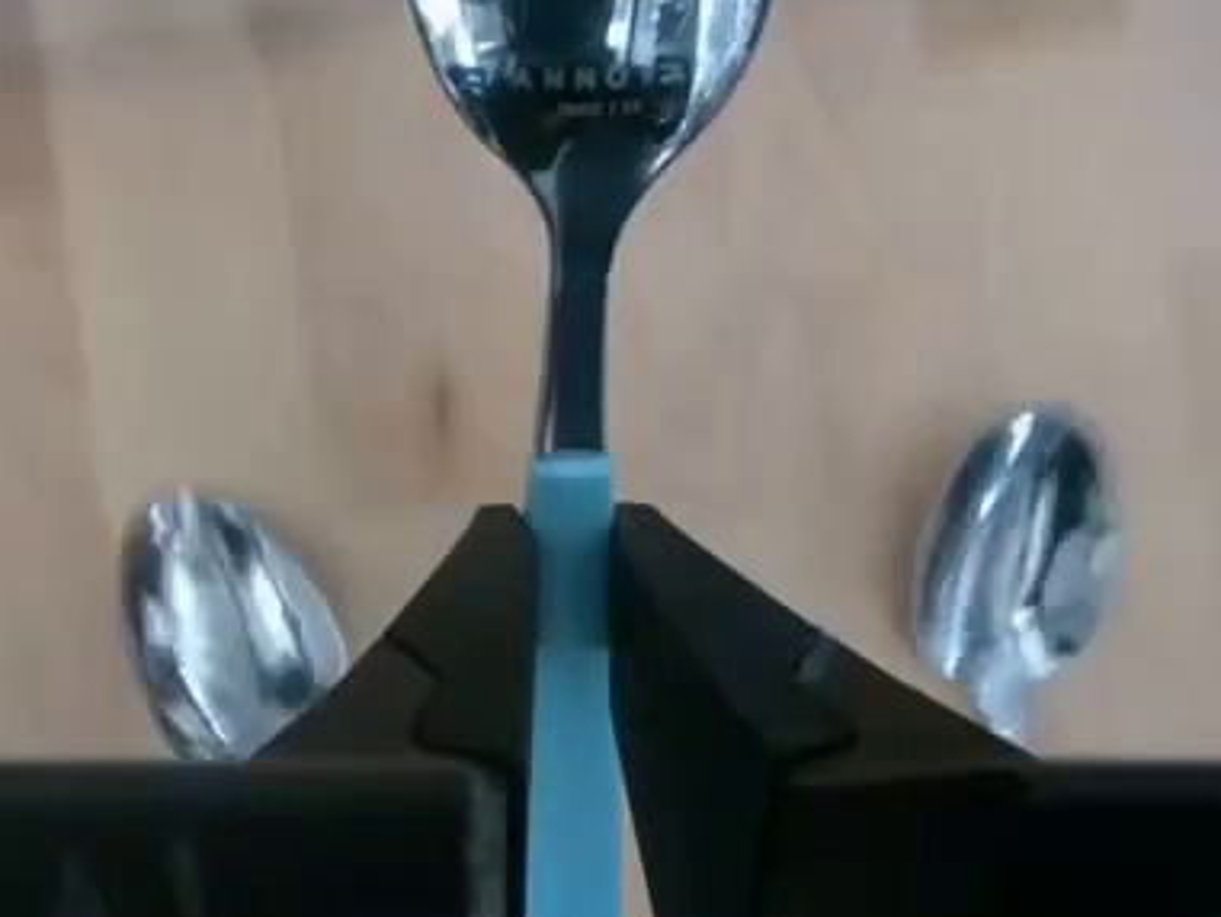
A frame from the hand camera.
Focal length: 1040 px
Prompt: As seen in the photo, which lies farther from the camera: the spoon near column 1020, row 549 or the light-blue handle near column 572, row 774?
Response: The spoon

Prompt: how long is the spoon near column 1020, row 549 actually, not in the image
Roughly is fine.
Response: 6 centimetres

